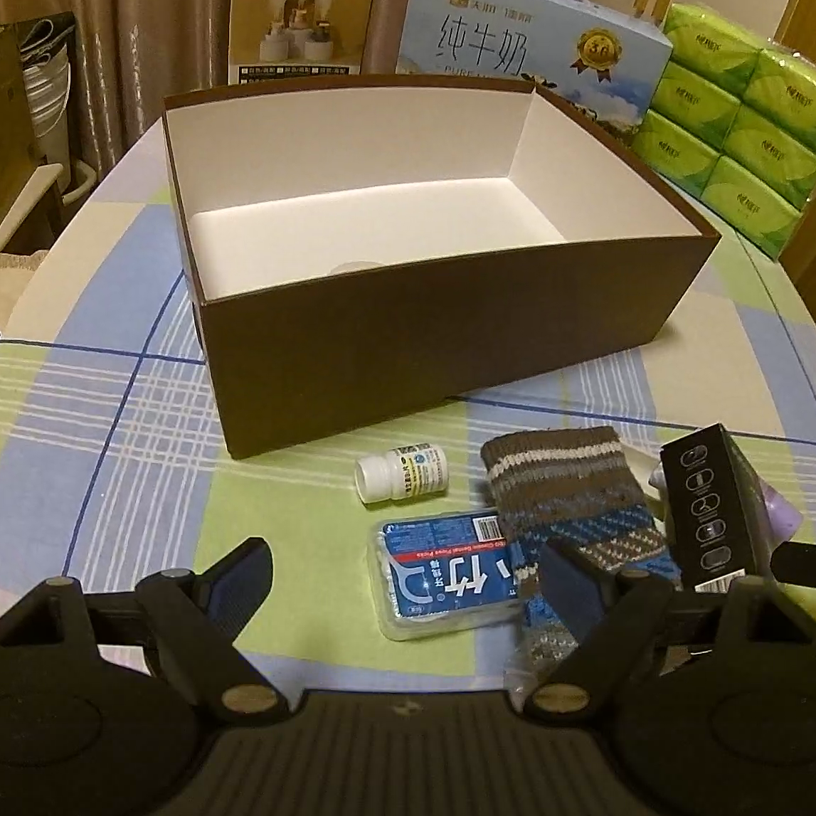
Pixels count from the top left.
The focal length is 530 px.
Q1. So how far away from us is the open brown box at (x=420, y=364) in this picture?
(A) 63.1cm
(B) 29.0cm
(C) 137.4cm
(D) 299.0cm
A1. B

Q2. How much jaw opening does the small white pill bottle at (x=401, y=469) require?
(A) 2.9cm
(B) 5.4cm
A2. A

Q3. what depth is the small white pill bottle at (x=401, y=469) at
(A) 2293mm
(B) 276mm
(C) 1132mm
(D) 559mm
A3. B

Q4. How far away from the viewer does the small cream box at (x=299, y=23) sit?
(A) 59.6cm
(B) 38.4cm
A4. B

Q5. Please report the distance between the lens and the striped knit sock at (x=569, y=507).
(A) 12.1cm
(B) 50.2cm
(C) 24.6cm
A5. C

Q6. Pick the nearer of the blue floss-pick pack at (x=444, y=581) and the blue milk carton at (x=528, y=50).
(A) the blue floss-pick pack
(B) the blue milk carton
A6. A

